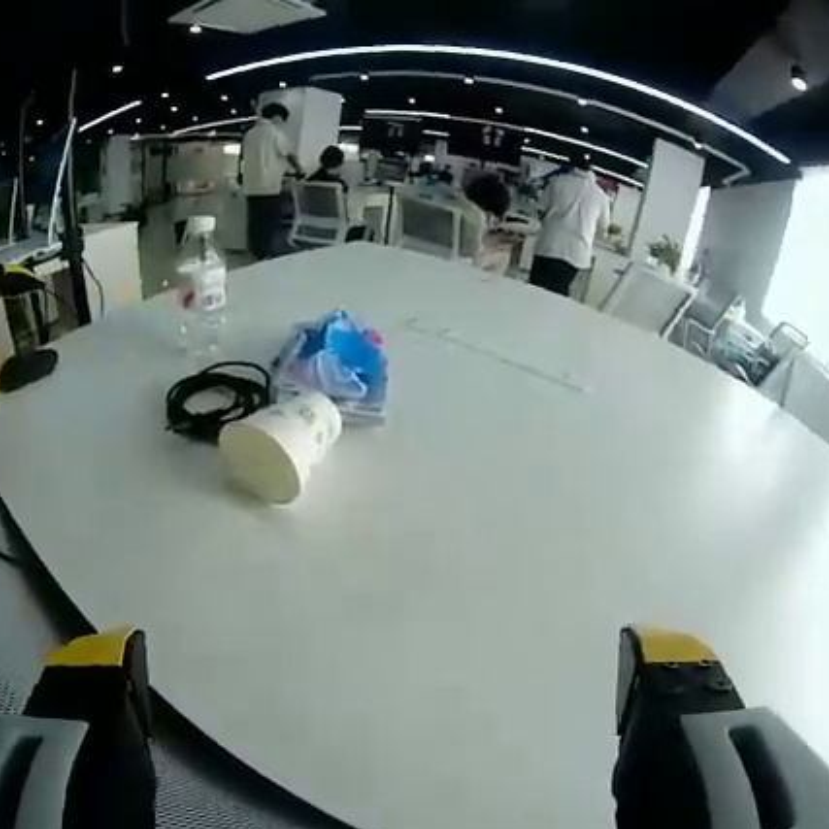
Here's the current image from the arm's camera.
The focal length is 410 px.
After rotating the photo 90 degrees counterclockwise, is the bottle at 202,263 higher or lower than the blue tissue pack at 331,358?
lower
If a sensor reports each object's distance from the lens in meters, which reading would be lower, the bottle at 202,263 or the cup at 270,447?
the cup
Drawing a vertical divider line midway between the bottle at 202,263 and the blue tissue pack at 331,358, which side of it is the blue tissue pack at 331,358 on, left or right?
right
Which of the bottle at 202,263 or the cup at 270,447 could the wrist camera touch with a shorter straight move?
the cup
